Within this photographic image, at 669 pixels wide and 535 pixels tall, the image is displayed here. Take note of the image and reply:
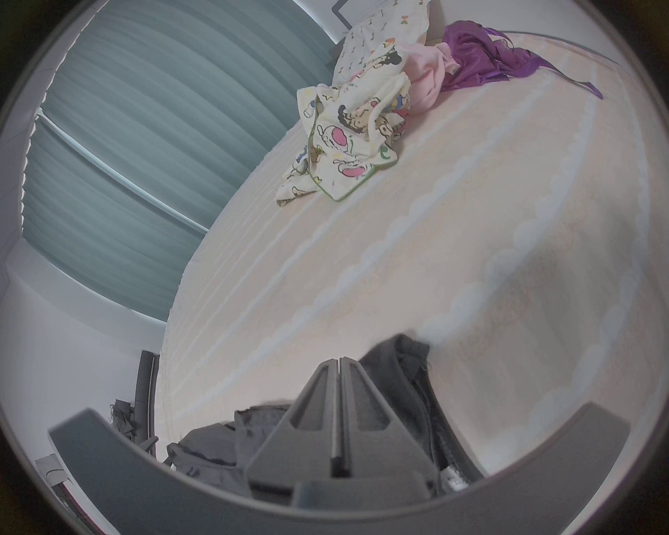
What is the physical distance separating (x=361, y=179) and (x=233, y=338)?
0.274m

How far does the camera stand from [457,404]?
0.225 ft

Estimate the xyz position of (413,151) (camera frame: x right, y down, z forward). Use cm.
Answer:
(8.9, -13.0, 17.0)

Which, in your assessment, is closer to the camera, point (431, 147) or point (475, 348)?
point (475, 348)

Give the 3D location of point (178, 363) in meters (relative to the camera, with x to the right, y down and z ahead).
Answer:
(-0.466, 0.287, 0.397)

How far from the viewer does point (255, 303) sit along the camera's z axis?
0.231m

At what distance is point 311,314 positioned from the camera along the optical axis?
160 mm

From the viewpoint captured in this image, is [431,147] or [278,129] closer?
[431,147]

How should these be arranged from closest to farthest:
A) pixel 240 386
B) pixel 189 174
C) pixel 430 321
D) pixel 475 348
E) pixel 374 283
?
1. pixel 475 348
2. pixel 430 321
3. pixel 374 283
4. pixel 240 386
5. pixel 189 174

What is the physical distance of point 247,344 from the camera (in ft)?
0.669

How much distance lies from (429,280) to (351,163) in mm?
172

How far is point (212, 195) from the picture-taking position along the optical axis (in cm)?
121.4

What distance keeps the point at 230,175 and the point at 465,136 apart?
1.510m

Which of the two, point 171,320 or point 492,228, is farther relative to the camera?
point 171,320

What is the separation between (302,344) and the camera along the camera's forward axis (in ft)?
0.495

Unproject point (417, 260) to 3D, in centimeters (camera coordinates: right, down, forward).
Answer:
(5.9, -0.6, 12.0)

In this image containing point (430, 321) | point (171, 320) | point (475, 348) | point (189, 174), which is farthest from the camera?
point (189, 174)

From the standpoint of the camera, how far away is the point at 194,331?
0.386 meters

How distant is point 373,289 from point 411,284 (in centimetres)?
2.8

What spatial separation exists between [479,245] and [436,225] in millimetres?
34

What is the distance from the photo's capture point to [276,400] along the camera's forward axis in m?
0.139

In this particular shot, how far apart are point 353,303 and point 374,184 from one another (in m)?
0.132

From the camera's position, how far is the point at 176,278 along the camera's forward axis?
59.24 inches
